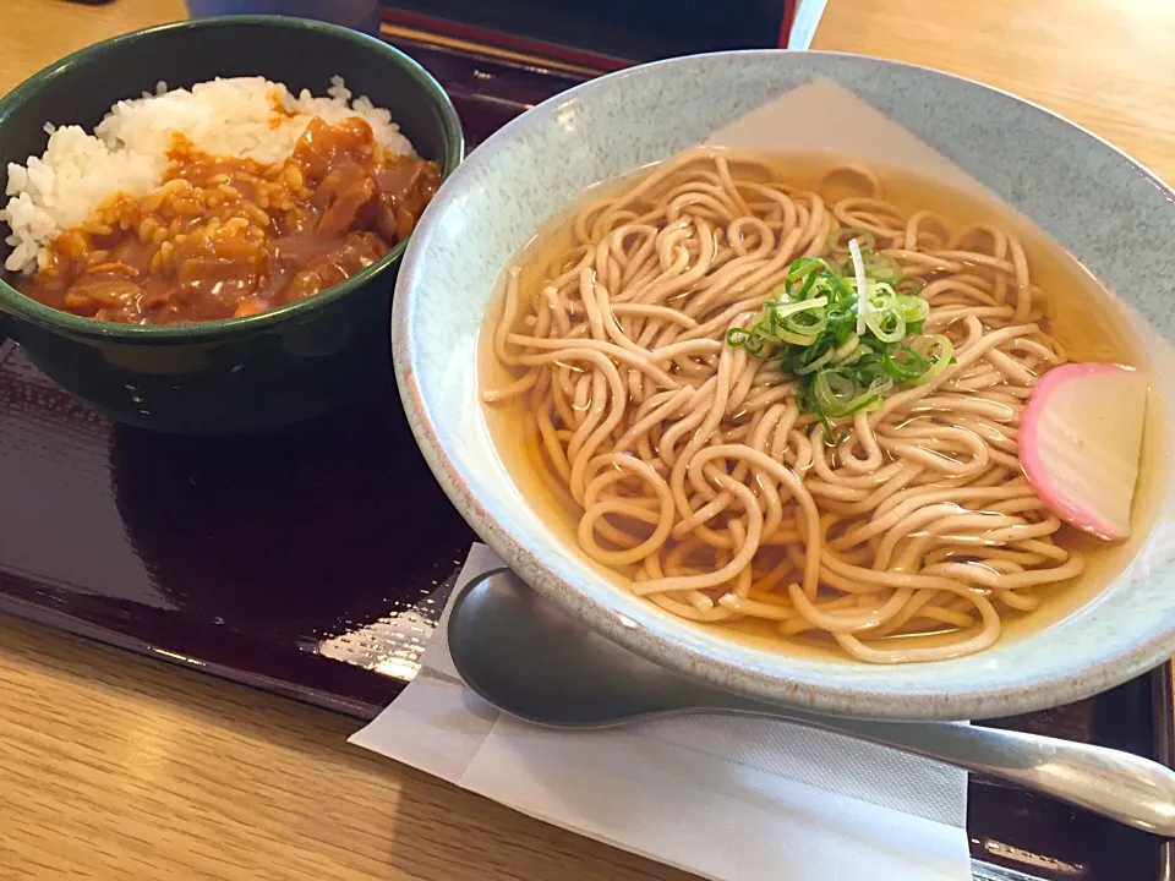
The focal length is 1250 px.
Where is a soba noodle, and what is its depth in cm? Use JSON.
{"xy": [748, 430], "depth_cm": 29.9}
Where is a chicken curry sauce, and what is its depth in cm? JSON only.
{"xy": [239, 231], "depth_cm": 30.7}
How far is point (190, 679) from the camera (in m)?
0.283
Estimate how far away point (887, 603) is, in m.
0.274
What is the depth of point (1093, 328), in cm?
31.2
